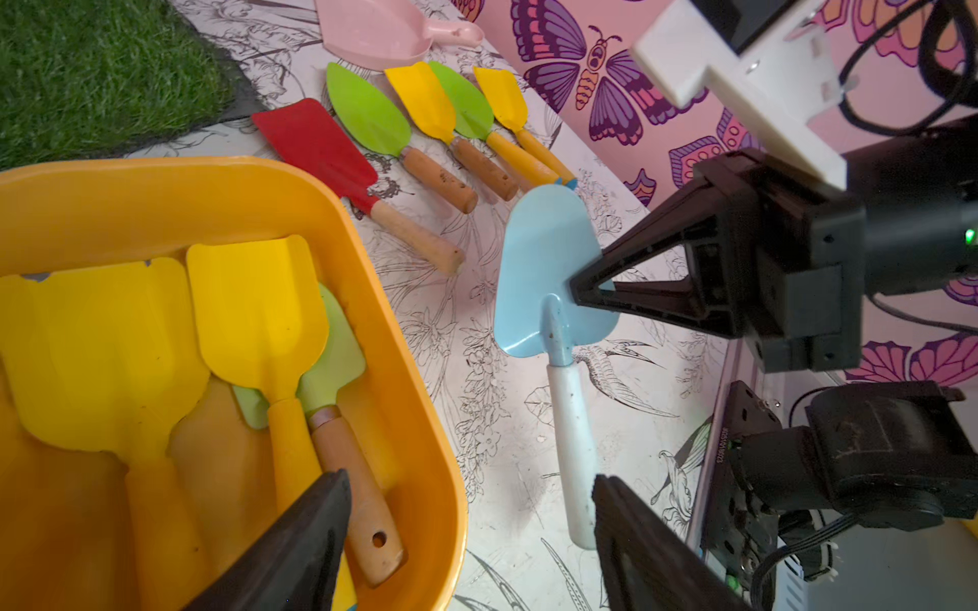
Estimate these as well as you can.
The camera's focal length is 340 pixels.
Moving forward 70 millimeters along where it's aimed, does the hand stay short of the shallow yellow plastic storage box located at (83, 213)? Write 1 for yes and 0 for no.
1
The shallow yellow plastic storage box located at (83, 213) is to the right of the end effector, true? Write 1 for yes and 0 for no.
0
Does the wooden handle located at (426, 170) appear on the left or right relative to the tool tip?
Left.
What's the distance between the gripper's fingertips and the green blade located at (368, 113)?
33.9 centimeters.
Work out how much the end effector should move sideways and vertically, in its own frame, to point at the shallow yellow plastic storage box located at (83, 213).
Left by 19.3 centimeters, up by 4.7 centimeters.
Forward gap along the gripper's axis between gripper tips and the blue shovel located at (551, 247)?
10.8 centimeters.
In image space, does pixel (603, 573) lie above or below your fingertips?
Below.
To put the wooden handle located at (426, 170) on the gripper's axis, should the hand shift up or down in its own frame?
Up.
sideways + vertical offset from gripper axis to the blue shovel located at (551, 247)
Right by 4.1 centimeters, up by 3.0 centimeters.
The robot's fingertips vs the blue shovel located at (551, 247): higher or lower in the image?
Lower.
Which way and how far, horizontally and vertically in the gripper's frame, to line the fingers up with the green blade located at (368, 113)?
Left by 10.1 centimeters, up by 8.9 centimeters.
